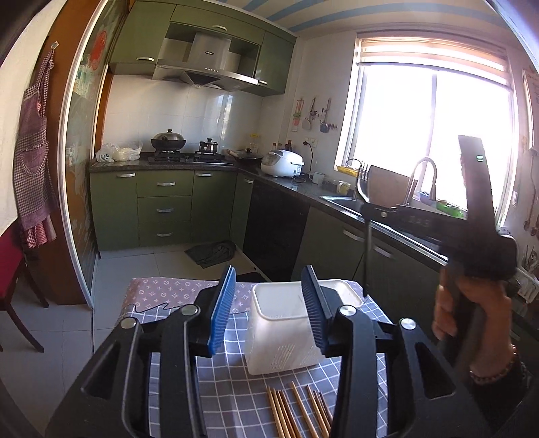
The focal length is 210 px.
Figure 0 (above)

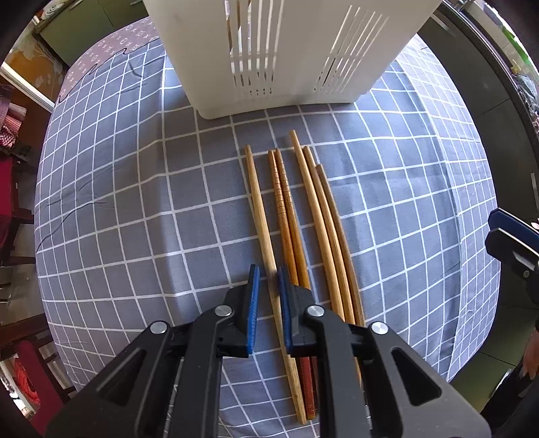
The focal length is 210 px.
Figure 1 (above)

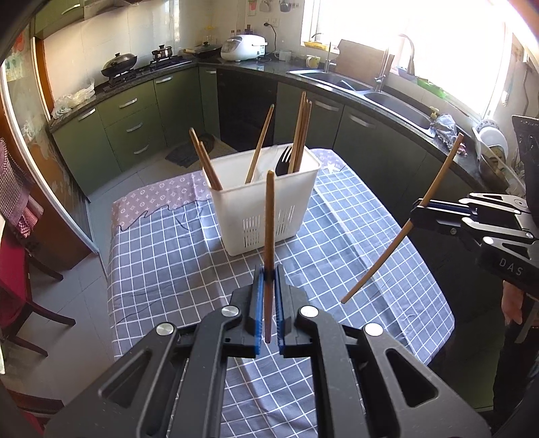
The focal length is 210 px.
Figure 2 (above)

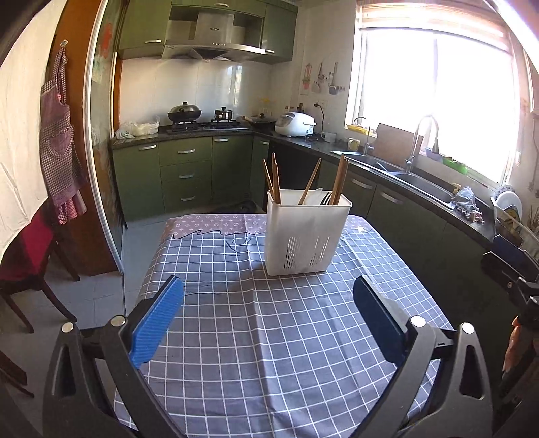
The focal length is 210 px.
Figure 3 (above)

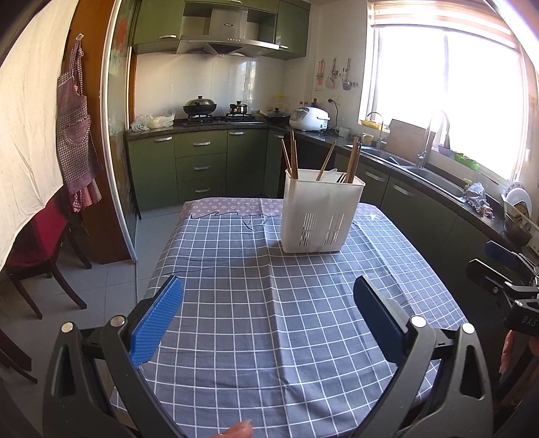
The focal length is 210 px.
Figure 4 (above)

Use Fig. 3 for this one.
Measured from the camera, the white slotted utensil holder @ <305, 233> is 350 mm away.
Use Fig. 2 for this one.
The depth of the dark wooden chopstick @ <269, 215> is 111 mm.
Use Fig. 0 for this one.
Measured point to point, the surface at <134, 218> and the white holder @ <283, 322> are 1624 mm apart.
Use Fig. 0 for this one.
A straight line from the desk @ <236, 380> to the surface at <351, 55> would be 2159 mm long.
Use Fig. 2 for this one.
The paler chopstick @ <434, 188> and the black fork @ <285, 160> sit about 214 mm from each other.
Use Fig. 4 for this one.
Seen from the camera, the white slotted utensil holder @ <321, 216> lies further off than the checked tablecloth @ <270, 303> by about 65 mm.
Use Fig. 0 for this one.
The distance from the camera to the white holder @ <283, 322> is 207 mm.
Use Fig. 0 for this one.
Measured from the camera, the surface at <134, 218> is 1409 mm away.
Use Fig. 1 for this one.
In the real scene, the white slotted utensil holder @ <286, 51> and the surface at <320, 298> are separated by 150 mm, point to point.
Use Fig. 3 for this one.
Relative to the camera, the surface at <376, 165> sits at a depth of 1128 mm.
